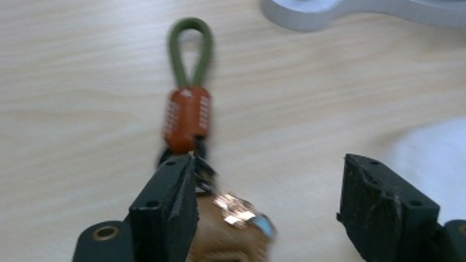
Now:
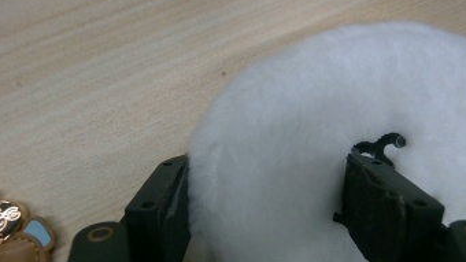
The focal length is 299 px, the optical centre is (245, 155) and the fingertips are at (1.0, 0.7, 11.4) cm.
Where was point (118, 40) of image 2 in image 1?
[309, 116]
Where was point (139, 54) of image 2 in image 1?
[323, 125]
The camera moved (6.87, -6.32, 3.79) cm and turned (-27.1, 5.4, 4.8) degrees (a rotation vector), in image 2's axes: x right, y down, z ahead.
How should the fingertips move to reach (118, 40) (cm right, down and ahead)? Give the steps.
Match in image 1: (309, 116)
Lens distortion: small
With the camera's turn undone = (309, 116) rotated by (27.1, -5.4, -4.8) degrees = (279, -54)
Disparity in x = 279 - 118 = 161 px
Pixels from centre = 279 - 245 = 34 px
Depth = (focal length · move right - pixels from centre · move ahead) / disparity = (299 · 6.87 - 34 · 3.79) / 161 = (2054.13 - 128.86) / 161 = 1925.27 / 161 = 12.0 cm
Right of the camera = (x - centre x) · depth / focal length = (118 - 245) · 12.0 / 299 = -5.1 cm
Down from the camera = (y - centre y) · depth / focal length = (40 - 155) · 12.0 / 299 = -4.6 cm
Offset = (right, down, depth) - fingertips = (-5.1, -4.6, 12.0) - (1.0, 0.7, 11.4) = (-6.1, -5.3, 0.6) cm
Is that point where the fingertips would close? no
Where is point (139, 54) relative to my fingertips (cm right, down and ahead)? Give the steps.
Match in image 1: (323, 125)
Lens distortion: small
With the camera's turn undone = (323, 125) rotated by (27.1, -5.4, -4.8) degrees = (295, -42)
Disparity in x = 295 - 139 = 156 px
Pixels from centre = 295 - 245 = 50 px
Depth = (focal length · move right - pixels from centre · move ahead) / disparity = (299 · 6.87 - 50 · 3.79) / 156 = (2054.13 - 189.5) / 156 = 1864.63 / 156 = 12.0 cm
Right of the camera = (x - centre x) · depth / focal length = (139 - 245) · 12.0 / 299 = -4.3 cm
Down from the camera = (y - centre y) · depth / focal length = (54 - 155) · 12.0 / 299 = -4.1 cm
Offset = (right, down, depth) - fingertips = (-4.3, -4.1, 12.0) - (1.0, 0.7, 11.4) = (-5.3, -4.8, 0.6) cm
Is that point where the fingertips would close? no
